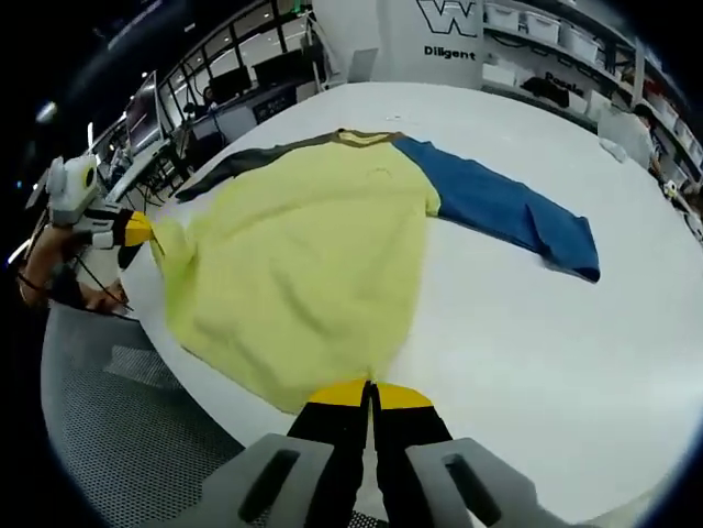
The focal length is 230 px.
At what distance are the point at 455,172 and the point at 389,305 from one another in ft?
0.684

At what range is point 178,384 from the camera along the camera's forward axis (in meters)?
0.155

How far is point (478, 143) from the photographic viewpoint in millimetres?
324

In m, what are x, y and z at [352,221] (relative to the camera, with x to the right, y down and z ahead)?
(-0.012, -0.055, 0.235)

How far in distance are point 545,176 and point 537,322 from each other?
26.8cm

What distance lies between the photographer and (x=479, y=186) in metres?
0.245

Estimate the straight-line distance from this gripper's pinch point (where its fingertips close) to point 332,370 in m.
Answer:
0.031

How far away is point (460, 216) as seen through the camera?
217 mm

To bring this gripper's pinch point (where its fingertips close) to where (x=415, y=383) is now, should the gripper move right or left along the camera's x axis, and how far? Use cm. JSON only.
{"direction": "right", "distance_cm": 2.4}

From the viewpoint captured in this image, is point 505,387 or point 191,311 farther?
point 191,311

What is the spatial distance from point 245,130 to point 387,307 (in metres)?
2.310

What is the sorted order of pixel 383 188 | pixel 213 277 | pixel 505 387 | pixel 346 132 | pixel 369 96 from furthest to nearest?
pixel 369 96, pixel 346 132, pixel 383 188, pixel 213 277, pixel 505 387

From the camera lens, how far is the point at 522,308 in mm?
159

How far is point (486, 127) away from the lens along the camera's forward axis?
1.228 feet

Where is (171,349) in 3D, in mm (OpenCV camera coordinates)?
(-208, 80, 178)

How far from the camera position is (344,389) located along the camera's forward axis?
0.093 m

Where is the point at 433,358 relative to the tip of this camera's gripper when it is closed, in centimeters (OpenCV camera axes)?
(3.8, 0.3, 2.3)

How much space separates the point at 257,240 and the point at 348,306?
14.1 centimetres

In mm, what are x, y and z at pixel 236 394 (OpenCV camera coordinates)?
(-103, 96, 149)

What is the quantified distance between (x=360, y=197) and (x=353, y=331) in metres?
0.160

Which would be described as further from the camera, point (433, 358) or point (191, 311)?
point (191, 311)

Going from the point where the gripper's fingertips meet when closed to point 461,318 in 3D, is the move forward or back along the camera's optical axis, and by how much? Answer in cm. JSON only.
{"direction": "forward", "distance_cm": 3.6}

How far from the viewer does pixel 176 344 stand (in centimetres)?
18.0

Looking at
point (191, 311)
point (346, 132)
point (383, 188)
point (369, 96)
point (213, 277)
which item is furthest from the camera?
point (369, 96)

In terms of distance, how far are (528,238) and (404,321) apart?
6.39 inches

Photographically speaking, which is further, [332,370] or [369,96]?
[369,96]

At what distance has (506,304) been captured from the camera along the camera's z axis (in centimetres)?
16.3
